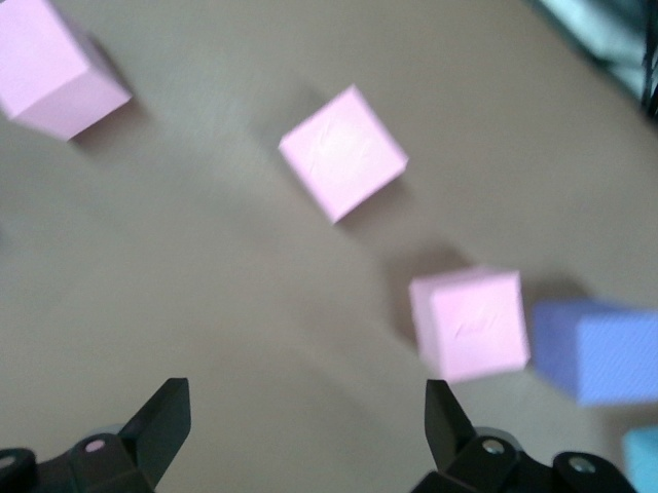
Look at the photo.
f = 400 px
If the image is given a quarter turn counterclockwise, would the pink cube @ (469, 320) end up below or above the purple cube @ (594, 348)? Format: JSON Answer: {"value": "below"}
A scanner reads this picture one horizontal line at a time, beginning with the top line. Which of the pink block @ (341, 153) or the purple cube @ (594, 348) does it reach first? Format: JSON Answer: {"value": "the pink block"}
With x counting up from the image's left edge, would assigning the pink cube @ (469, 320)'s x to the pink block @ (341, 153) by mistake give an x that is too small or too large? Format: JSON Answer: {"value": "too large"}
Starting above the pink block @ (341, 153), does the gripper need to move left in the image to reach the purple cube @ (594, 348)? Format: JSON Answer: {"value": "no"}
